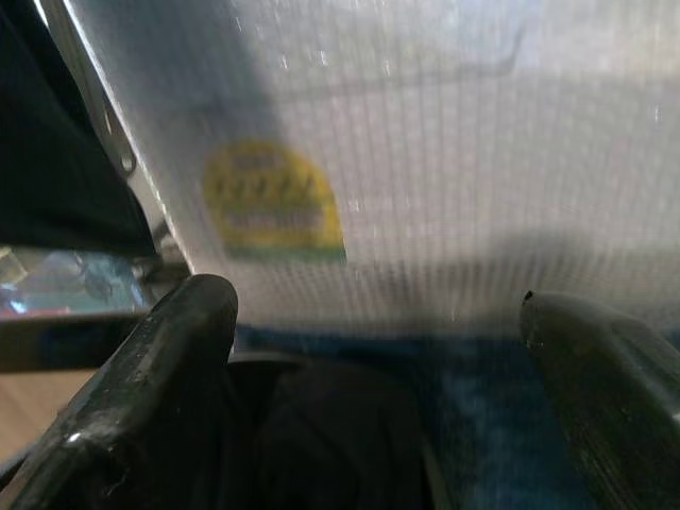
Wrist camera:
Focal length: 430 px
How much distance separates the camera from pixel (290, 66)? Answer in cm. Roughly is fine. about 19cm
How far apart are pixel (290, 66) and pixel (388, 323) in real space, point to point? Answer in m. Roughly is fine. about 0.17m
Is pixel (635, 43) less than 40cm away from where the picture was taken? yes
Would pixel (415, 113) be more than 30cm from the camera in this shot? no
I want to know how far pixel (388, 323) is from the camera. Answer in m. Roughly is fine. about 0.28m
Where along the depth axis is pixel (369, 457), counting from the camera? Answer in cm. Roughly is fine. about 23cm
